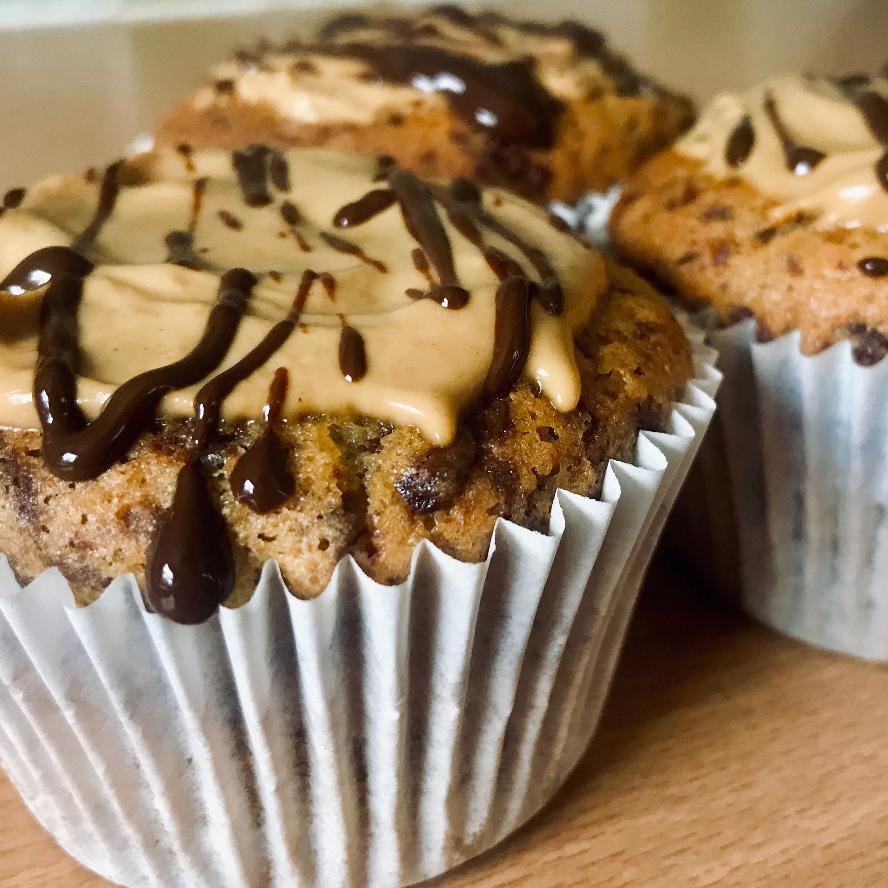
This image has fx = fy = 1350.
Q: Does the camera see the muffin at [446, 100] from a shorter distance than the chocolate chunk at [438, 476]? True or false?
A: False
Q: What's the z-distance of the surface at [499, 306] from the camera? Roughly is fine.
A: Around 5 inches
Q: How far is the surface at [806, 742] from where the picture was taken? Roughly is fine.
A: Around 6 inches
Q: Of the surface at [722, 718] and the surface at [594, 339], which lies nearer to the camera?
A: The surface at [594, 339]
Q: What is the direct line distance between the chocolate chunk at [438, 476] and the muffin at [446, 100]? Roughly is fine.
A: Around 3 inches
